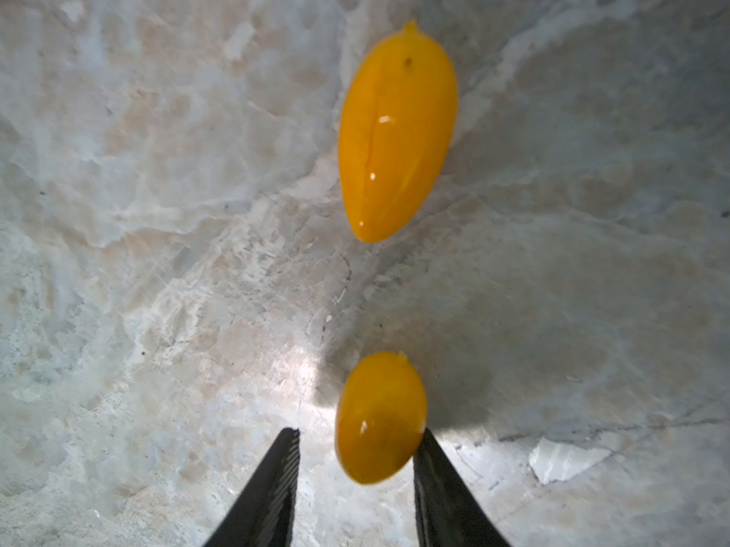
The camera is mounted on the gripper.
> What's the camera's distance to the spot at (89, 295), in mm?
Estimated at 111 millimeters.
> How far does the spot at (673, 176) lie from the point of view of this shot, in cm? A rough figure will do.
Close to 7 centimeters.
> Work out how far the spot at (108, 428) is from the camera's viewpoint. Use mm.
Its depth is about 129 millimeters.
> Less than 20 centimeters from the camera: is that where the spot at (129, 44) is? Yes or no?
yes
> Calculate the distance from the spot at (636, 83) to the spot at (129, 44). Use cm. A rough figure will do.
~13 centimeters
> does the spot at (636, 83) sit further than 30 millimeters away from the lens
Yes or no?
yes
